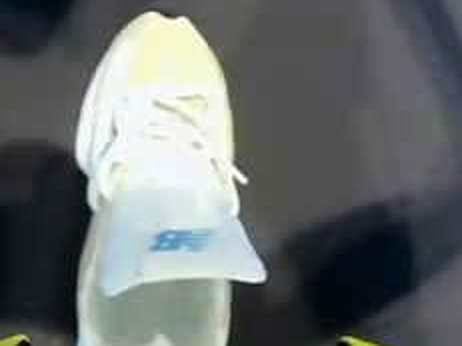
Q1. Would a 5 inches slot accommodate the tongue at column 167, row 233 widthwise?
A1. Yep

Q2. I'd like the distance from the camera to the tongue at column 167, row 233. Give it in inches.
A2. Roughly 6.7 inches

